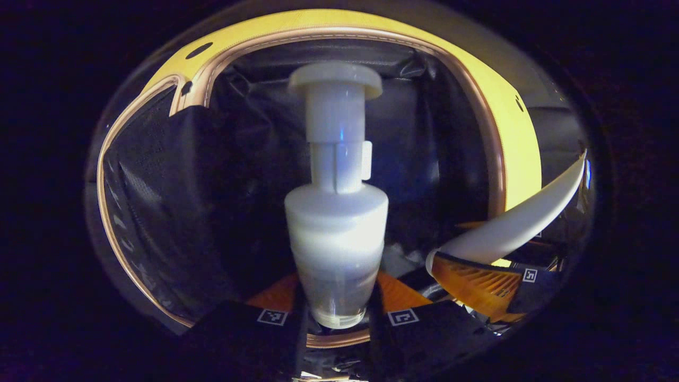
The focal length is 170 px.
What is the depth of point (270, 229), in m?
0.148
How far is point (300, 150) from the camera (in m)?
0.143
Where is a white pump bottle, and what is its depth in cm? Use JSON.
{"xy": [337, 228], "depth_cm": 6.6}
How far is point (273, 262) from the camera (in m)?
0.151
